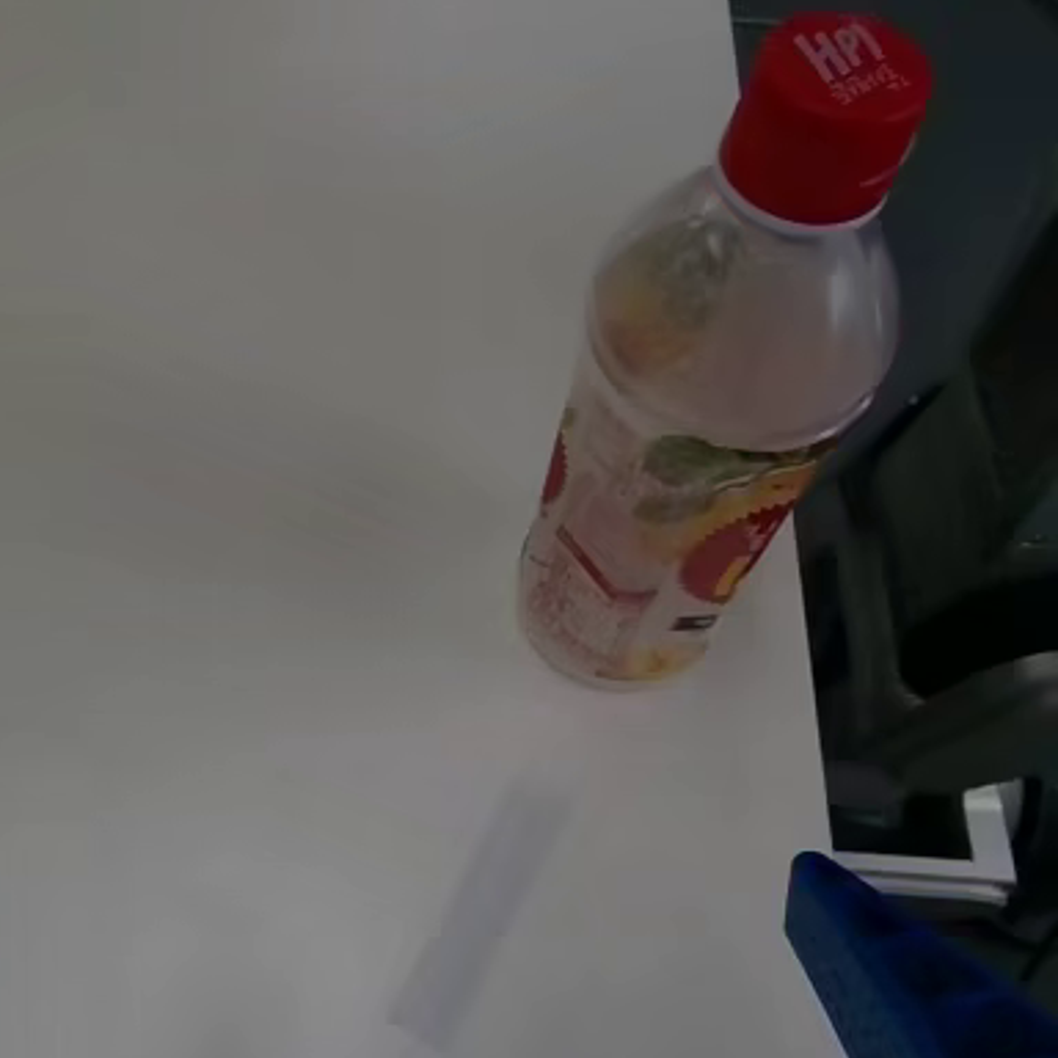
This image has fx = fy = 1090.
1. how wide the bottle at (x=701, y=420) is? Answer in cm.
6.4 cm.
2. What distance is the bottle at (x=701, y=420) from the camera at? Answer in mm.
227 mm.
